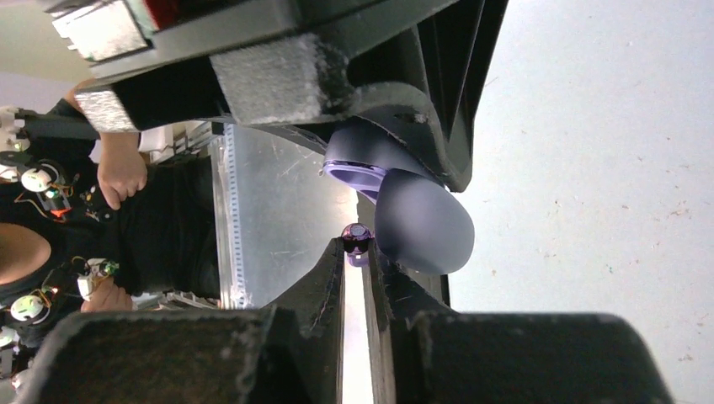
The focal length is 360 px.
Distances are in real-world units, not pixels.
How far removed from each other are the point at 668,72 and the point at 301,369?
31.2cm

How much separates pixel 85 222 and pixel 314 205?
2.261 feet

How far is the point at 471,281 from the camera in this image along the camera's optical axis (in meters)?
0.357

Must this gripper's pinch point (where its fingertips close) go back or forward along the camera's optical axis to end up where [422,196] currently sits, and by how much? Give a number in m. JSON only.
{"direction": "back", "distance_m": 0.046}

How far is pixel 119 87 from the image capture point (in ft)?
0.234

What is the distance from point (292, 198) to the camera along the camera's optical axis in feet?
1.871

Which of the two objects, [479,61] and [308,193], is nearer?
[479,61]

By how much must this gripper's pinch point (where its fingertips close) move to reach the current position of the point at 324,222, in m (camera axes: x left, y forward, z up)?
(0.050, 0.366, -0.010)

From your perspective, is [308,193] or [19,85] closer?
[308,193]

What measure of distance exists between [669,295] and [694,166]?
89 mm

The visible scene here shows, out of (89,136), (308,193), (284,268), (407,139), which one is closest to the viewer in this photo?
(407,139)

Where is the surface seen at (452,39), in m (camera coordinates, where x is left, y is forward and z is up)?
(-0.026, 0.103, 0.047)

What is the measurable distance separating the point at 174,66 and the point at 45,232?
1.036 meters

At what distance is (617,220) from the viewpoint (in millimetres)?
267

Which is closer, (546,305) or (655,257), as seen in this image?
(655,257)

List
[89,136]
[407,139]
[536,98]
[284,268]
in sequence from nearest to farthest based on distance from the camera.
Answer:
[407,139]
[536,98]
[284,268]
[89,136]

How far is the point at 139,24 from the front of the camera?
0.057 meters

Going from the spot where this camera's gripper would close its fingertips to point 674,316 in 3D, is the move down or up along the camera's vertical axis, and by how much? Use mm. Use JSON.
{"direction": "down", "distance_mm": 60}

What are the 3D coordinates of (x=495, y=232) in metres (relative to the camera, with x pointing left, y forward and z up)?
(-0.126, 0.336, -0.027)

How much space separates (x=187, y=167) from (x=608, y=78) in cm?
95.2

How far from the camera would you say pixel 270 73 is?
49 millimetres

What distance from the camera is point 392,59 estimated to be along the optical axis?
69mm

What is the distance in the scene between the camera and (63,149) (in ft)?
2.634

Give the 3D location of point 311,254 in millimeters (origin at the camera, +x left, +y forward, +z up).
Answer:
(72, 541, -76)

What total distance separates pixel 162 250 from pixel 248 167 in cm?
42.7

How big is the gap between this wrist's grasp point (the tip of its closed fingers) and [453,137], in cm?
5.7

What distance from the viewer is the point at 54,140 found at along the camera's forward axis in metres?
0.789
